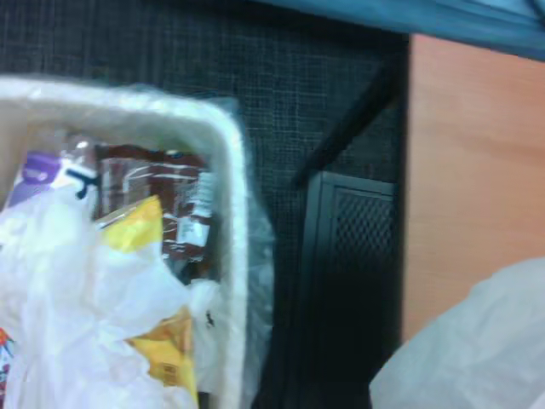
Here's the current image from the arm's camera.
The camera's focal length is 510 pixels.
Distance of the trash bin at pixel column 229, row 256 from the lens? Give it in centimetres. Just the number.
42
Now find how far the surface at column 134, row 153 is from the trash bin at pixel column 229, row 256. Give it in centimetres. Just the number.
13
What's the distance from my viewpoint to the surface at column 20, row 109? Give it in centimetres. Just the number.
41
